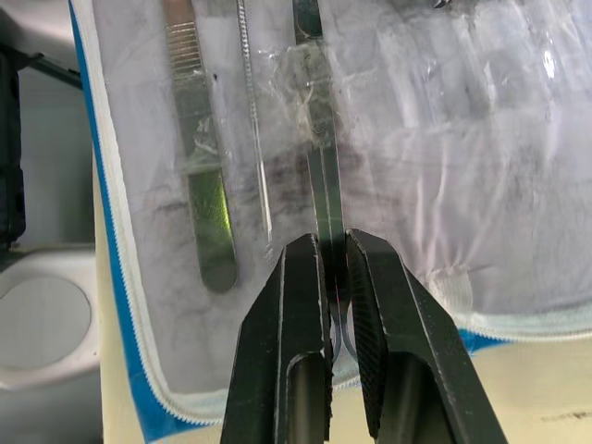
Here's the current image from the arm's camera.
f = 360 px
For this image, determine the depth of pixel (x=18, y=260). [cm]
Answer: 25 centimetres
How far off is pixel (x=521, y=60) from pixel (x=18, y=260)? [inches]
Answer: 12 inches
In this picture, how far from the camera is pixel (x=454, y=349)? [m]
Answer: 0.06 metres
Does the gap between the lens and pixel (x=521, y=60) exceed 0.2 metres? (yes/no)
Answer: no
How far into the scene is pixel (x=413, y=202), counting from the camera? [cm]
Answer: 11 centimetres
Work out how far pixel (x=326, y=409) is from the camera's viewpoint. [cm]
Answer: 6 centimetres
